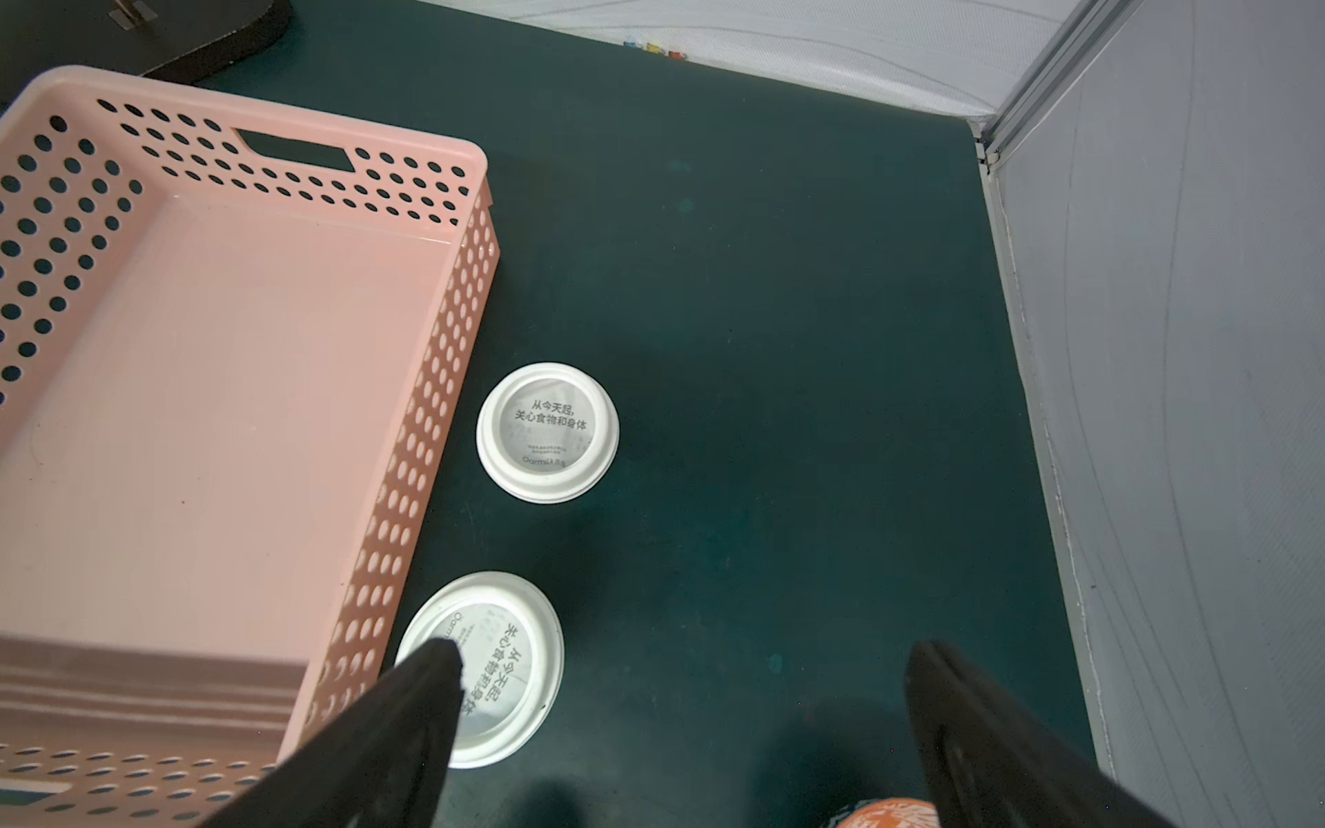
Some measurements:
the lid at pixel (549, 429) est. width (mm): 73
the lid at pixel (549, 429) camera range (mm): 252
